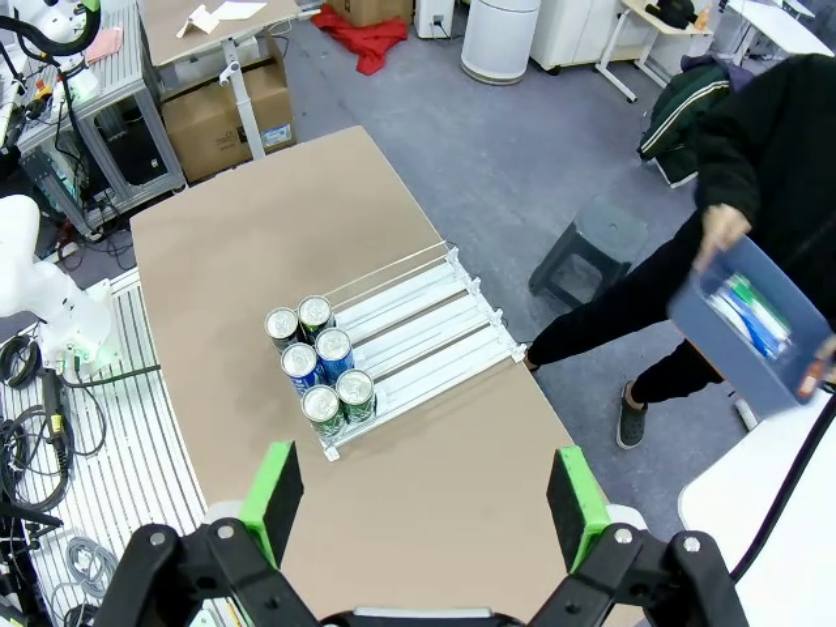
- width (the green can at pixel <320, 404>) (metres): 0.05
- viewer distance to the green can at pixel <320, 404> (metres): 0.63
